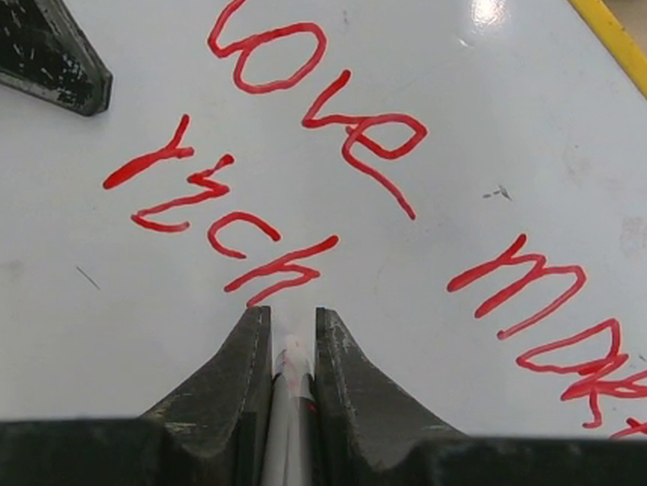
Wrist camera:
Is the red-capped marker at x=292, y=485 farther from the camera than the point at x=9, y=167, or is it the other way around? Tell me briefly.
It would be the point at x=9, y=167.
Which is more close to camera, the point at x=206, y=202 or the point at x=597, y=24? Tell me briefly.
The point at x=597, y=24, I think.
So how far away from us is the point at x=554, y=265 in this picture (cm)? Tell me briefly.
Close to 18.3cm.
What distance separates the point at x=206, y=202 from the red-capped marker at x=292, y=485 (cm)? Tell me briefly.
Roughly 12.1cm.
